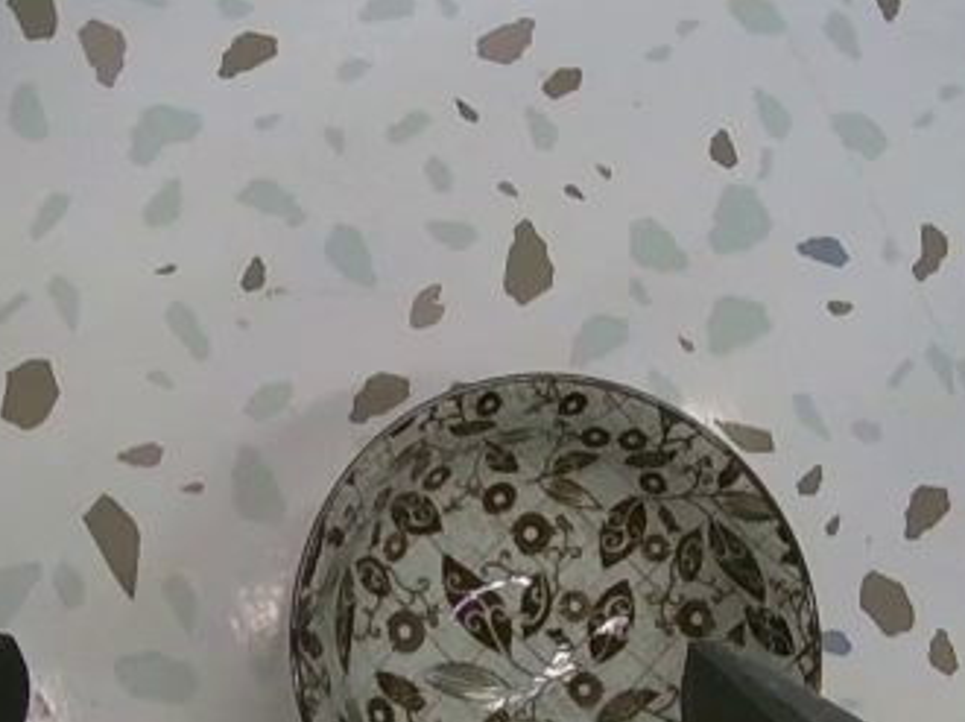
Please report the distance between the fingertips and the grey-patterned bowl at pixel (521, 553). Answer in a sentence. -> The gap is 15.0 centimetres.
